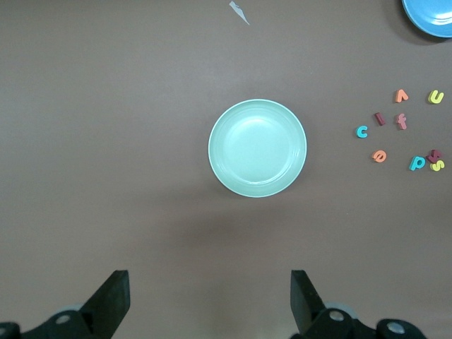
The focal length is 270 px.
Is the green plate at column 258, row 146 found on the right side of the jaws from the camera's view?

Yes.

Moving forward 20 in along where it's aimed, does the hand stay short of the green plate?

No.

